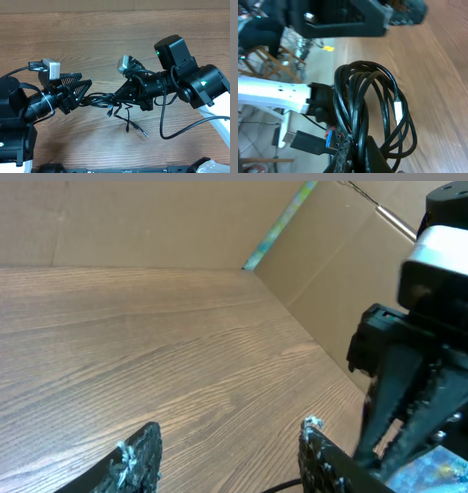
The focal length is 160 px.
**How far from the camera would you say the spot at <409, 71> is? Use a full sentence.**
Looking through the camera, the spot at <409, 71> is about 0.51 meters away.

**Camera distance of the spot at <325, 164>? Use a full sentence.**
The distance from the camera to the spot at <325, 164> is 1.30 meters.

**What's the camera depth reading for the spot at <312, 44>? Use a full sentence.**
The z-distance from the camera to the spot at <312, 44> is 2.67 meters.

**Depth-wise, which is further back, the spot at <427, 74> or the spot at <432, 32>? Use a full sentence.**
Of the spot at <427, 74> and the spot at <432, 32>, the one sitting further away is the spot at <432, 32>.

